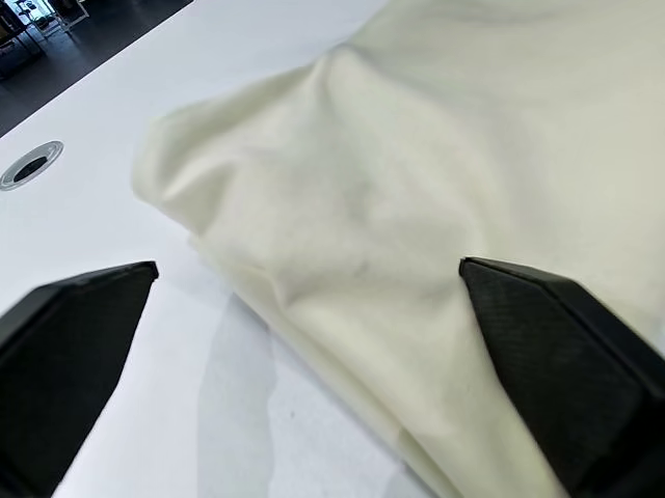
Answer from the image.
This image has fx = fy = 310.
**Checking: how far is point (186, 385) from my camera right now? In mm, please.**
118 millimeters

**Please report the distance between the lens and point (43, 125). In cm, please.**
32.4 centimeters

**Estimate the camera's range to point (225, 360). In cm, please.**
11.8 centimeters

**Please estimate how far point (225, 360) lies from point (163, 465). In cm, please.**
3.7 centimeters

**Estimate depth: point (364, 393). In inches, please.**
3.8 inches

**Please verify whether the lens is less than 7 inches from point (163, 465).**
yes

